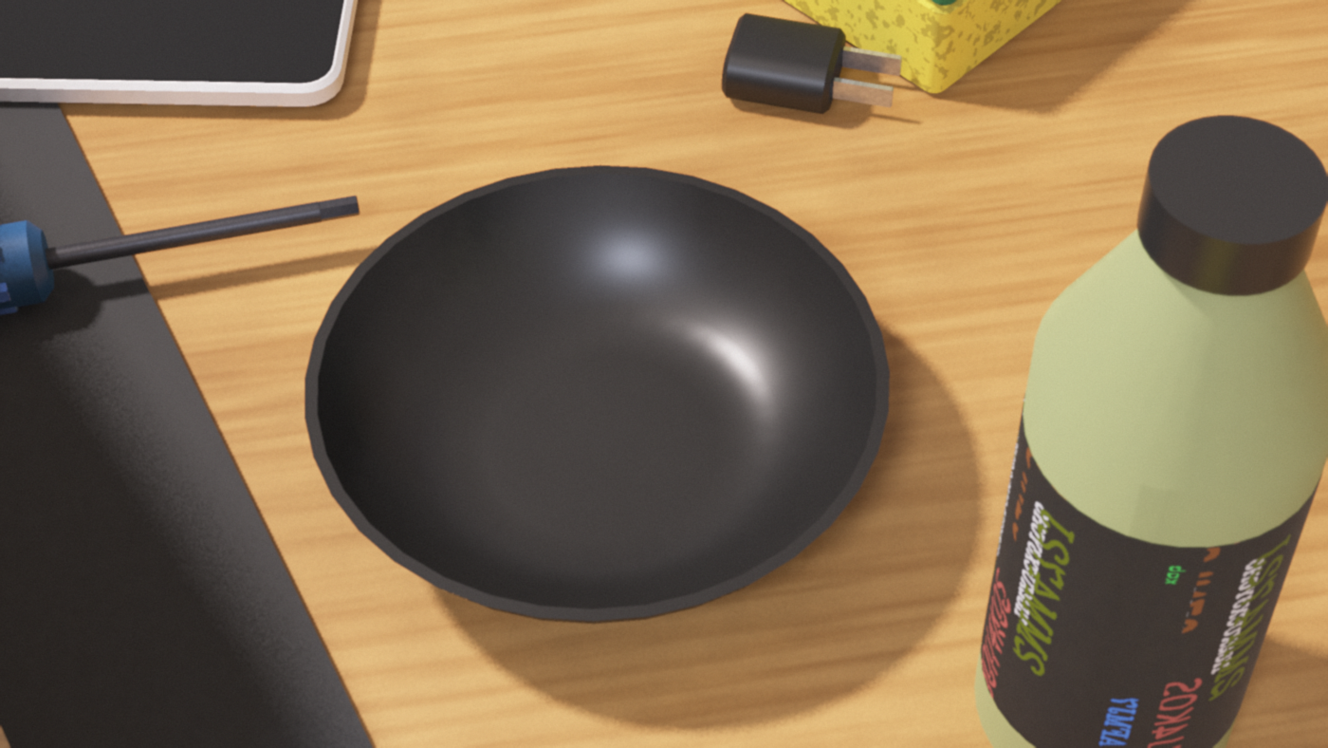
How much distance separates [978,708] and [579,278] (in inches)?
5.93

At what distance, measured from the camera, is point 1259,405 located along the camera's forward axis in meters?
0.401

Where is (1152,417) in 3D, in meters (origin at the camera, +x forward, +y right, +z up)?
(0.404, 0.085, -0.008)

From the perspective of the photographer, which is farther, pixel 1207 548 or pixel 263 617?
pixel 263 617

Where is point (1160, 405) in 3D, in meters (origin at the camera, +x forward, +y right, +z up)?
(0.403, 0.087, -0.006)

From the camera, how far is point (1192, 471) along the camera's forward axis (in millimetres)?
406

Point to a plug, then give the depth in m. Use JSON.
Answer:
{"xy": [800, 65], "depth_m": 0.623}

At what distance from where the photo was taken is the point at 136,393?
569 mm

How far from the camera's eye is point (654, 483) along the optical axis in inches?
21.59

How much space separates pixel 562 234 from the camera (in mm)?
580

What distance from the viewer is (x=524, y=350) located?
57.5 cm

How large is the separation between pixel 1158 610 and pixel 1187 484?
0.039 metres

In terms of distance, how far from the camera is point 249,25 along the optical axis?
0.642 metres

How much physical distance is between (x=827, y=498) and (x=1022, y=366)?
0.081 m

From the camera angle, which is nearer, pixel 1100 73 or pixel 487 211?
pixel 487 211

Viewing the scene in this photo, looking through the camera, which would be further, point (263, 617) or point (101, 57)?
point (101, 57)

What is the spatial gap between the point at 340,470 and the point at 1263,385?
0.216m

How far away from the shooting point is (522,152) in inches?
24.58
